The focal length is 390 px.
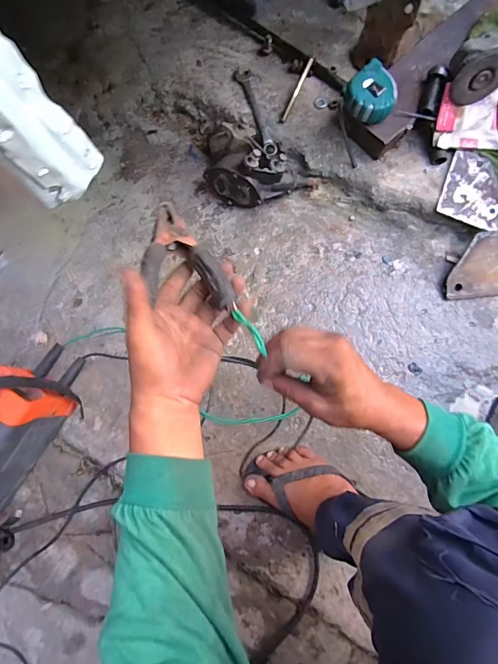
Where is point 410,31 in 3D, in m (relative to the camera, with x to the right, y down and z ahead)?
(0.311, -0.580, 0.704)

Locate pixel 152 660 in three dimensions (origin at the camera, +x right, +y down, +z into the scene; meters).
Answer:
(-0.065, 0.221, 0.280)

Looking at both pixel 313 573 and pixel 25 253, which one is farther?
pixel 25 253

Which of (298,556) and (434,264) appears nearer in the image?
(298,556)

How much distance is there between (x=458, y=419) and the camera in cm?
38.8

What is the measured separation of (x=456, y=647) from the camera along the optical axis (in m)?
0.212

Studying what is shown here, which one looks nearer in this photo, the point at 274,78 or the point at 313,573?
the point at 313,573

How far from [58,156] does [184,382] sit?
0.225m

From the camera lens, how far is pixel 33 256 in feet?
2.474

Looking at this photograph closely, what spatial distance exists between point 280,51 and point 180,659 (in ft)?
3.158

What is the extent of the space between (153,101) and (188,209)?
0.870 feet

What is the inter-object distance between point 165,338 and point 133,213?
0.517 meters

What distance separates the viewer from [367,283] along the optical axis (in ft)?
2.395

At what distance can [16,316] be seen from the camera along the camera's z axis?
0.736 m

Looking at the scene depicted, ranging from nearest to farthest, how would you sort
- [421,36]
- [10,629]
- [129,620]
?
[129,620]
[10,629]
[421,36]

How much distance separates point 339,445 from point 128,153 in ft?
2.349

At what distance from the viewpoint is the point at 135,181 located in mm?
784

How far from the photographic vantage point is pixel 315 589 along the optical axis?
65.3 cm

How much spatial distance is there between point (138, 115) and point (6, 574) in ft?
2.919

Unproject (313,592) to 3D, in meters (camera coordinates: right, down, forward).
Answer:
(0.102, 0.411, 0.651)

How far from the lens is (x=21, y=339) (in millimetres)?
732

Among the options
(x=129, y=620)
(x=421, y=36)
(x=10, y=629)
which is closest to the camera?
(x=129, y=620)

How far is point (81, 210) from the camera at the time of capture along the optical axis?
30.34 inches
